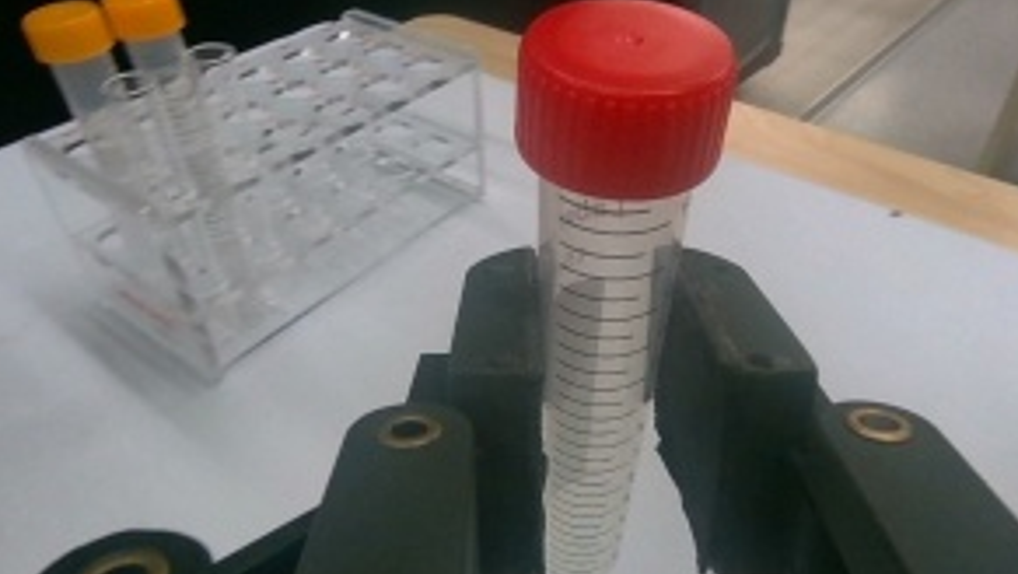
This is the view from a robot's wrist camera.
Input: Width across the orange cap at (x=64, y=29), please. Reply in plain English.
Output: 2.1 centimetres, roughly.
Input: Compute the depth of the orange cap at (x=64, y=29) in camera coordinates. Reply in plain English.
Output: I'd say 21.7 centimetres.
